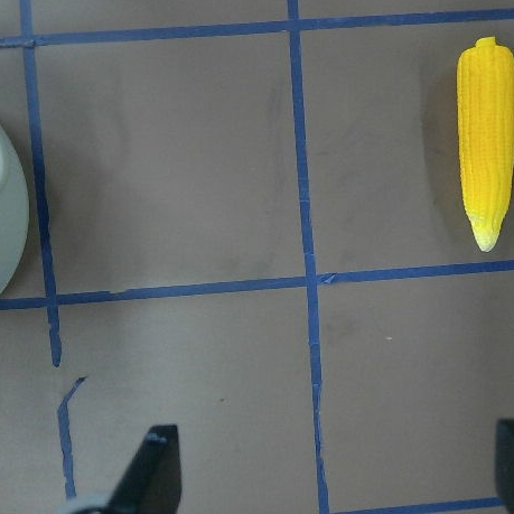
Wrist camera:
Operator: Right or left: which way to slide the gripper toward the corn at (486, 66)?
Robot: right
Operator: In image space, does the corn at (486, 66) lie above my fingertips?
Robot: yes
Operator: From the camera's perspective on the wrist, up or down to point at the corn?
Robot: up
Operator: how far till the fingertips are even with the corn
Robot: 306mm
